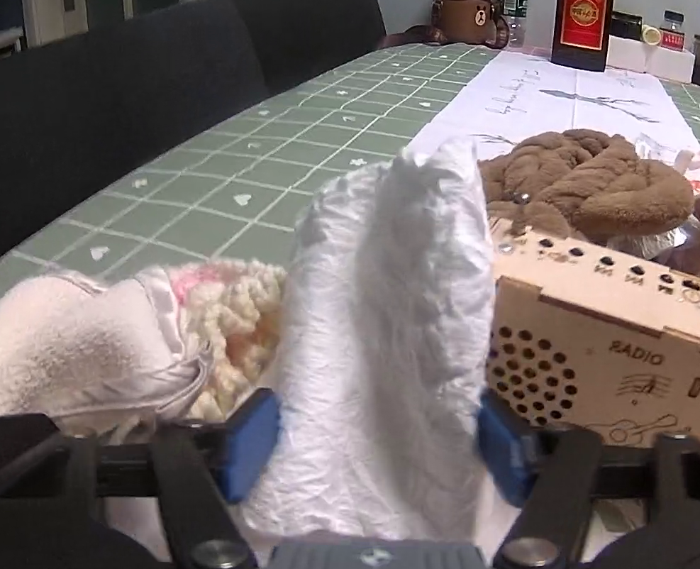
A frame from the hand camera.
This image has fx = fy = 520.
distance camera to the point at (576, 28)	753 millimetres
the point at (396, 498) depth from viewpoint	148 millimetres
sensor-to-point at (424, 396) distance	144 millimetres
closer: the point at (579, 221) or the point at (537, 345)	the point at (537, 345)
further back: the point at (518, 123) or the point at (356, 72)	the point at (356, 72)
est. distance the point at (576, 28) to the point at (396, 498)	856 millimetres
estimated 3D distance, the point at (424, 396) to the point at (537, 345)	42 millimetres
